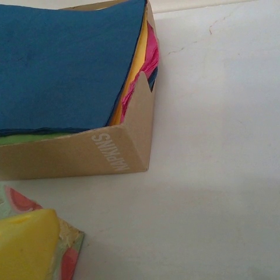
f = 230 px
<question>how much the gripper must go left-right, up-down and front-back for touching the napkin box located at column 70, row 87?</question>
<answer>82 millimetres to the left / 27 millimetres up / 115 millimetres forward</answer>
